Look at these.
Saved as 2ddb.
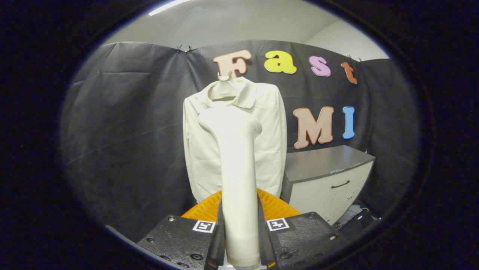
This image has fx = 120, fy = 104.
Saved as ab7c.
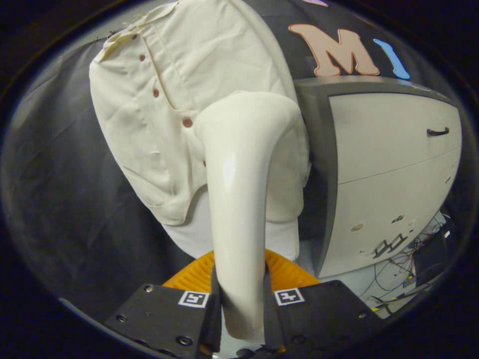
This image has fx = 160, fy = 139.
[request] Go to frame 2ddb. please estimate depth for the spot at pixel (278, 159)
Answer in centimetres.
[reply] 41.9
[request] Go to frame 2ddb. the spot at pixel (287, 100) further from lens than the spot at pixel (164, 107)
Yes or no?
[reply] Yes.
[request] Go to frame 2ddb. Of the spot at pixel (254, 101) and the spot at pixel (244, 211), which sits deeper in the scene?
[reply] spot at pixel (254, 101)
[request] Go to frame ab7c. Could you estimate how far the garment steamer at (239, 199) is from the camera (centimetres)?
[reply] 9.2
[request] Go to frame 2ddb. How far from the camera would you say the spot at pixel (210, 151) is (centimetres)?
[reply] 44.8
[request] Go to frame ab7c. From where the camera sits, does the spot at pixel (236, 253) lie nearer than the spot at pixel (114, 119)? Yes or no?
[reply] Yes.
